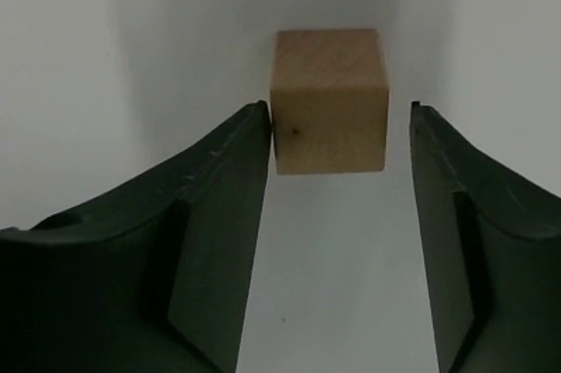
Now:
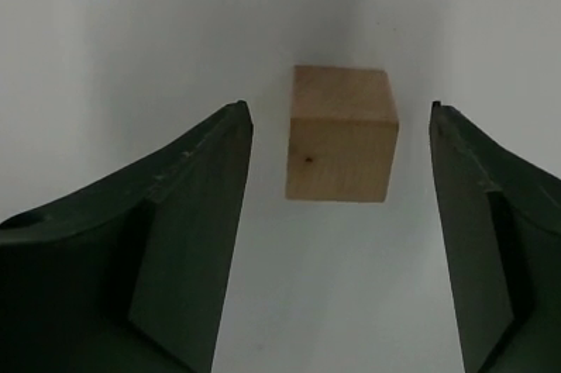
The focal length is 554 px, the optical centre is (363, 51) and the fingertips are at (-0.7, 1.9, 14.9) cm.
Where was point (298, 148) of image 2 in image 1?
[282, 121]
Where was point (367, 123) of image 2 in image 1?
[354, 89]
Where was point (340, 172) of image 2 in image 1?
[330, 143]
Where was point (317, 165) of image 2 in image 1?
[305, 137]
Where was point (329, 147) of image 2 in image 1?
[315, 117]
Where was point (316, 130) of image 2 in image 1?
[300, 100]
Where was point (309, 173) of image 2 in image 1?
[297, 147]
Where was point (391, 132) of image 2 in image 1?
[382, 97]
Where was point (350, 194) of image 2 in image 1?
[344, 165]
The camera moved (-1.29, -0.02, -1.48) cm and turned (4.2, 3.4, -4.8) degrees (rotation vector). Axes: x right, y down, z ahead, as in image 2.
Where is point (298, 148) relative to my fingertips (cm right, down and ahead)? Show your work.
Same point in image 1: (282, 121)
Lens distortion: small
Without the rotation = (282, 121) rotated by (-4.2, -3.4, 4.8) degrees = (240, 155)
Shift in x = 240 - 298 = -58 px
Pixels from centre = 240 - 363 = -123 px
Depth = (focal length * move right - pixels from centre * move ahead) / shift = (554 * (-1.29) - (-123) * (-1.48)) / (-58) = (-714.66 - 182.04) / (-58) = -896.7 / (-58) = 15.5 cm
Right of the camera = (x - centre x) * depth / focal length = (298 - 363) * 15.5 / 554 = -1.8 cm
Down from the camera = (y - centre y) * depth / focal length = (148 - 51) * 15.5 / 554 = 2.7 cm
From the fingertips = (right, down, depth) - fingertips = (-1.8, 2.7, 15.5) - (-0.7, 1.9, 14.9) = (-1.1, 0.8, 0.6) cm
If I closed now, would that point be between the fingertips? maybe
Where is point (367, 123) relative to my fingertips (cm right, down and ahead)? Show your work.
Same point in image 1: (354, 89)
Lens distortion: small
Without the rotation = (354, 89) rotated by (-4.2, -3.4, 4.8) degrees = (316, 128)
Shift in x = 316 - 367 = -51 px
Pixels from centre = 316 - 363 = -47 px
Depth = (focal length * move right - pixels from centre * move ahead) / shift = (554 * (-1.29) - (-47) * (-1.48)) / (-51) = (-714.66 - 69.56) / (-51) = -784.22 / (-51) = 15.4 cm
Right of the camera = (x - centre x) * depth / focal length = (367 - 363) * 15.4 / 554 = 0.1 cm
Down from the camera = (y - centre y) * depth / focal length = (123 - 51) * 15.4 / 554 = 2.0 cm
From the fingertips = (right, down, depth) - fingertips = (0.1, 2.0, 15.4) - (-0.7, 1.9, 14.9) = (0.8, 0.1, 0.5) cm
If I closed now, would that point be between the fingertips? yes
